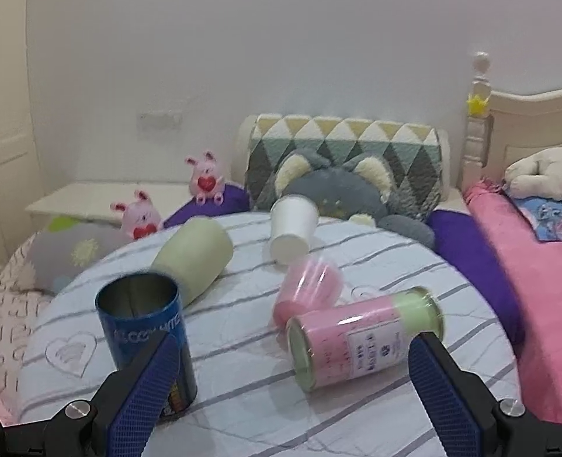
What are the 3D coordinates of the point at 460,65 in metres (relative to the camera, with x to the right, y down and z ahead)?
(0.636, -0.593, 1.085)

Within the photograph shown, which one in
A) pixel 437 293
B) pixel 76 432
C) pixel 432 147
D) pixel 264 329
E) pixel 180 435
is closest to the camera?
pixel 76 432

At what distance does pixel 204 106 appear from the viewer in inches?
55.76

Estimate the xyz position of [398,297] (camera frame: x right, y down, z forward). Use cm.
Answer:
(10.5, 6.2, 30.7)

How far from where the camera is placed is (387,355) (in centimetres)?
27.8

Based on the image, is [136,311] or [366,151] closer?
[136,311]

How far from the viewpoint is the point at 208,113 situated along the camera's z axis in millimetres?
1424

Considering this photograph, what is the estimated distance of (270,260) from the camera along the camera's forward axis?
1.644 ft

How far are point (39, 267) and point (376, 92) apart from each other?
4.619 ft

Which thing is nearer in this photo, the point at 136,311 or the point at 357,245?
the point at 136,311

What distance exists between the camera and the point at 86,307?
0.39m

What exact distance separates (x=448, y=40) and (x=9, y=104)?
2.16m

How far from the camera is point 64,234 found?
47.23 inches

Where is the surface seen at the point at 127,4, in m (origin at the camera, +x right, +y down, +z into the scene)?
(-0.698, -1.012, 1.287)

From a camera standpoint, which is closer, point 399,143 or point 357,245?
point 357,245

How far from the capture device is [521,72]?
1.02m

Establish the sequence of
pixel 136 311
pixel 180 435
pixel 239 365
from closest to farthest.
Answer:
1. pixel 180 435
2. pixel 136 311
3. pixel 239 365

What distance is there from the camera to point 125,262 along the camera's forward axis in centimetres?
49.5

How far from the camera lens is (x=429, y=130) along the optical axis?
1170mm

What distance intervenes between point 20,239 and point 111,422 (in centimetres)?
222.3

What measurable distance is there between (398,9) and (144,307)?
1268 millimetres

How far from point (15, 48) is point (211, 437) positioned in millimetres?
2227

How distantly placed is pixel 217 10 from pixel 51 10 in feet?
3.42
